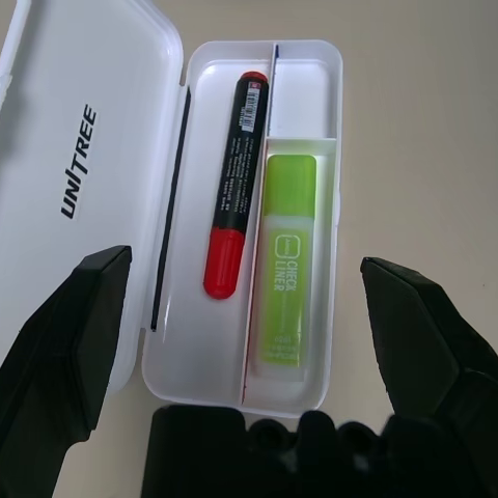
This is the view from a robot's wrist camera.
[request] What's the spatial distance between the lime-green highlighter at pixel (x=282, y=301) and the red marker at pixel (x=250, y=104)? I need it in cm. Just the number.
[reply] 10.6
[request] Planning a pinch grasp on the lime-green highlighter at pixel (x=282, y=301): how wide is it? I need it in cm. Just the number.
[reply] 2.5
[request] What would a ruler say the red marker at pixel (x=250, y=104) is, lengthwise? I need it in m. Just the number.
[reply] 0.124
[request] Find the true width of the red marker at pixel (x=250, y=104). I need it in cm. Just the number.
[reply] 1.7
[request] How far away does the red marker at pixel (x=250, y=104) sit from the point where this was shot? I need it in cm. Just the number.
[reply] 21.9
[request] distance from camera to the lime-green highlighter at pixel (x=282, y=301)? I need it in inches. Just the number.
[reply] 7.6
